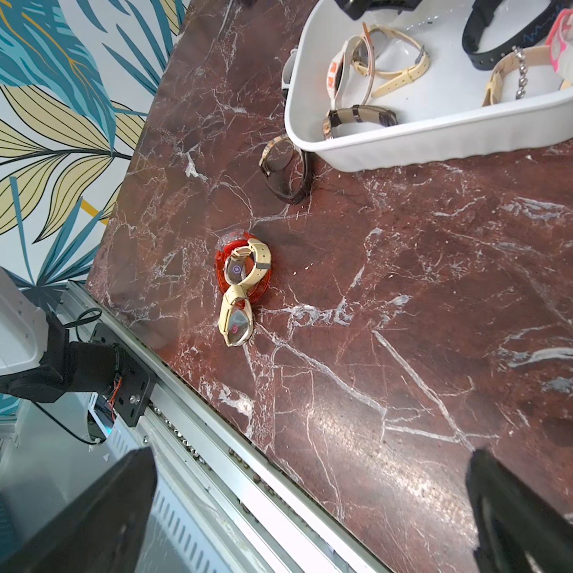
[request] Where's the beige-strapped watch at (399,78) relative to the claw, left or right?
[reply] Right.
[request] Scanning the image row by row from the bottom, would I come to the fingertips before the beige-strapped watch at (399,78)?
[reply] Yes.
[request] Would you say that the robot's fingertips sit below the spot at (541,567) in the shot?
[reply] No.
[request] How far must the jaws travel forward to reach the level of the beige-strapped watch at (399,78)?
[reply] ~11.3 inches.
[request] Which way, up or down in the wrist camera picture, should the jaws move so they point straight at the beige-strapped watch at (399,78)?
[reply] Up.
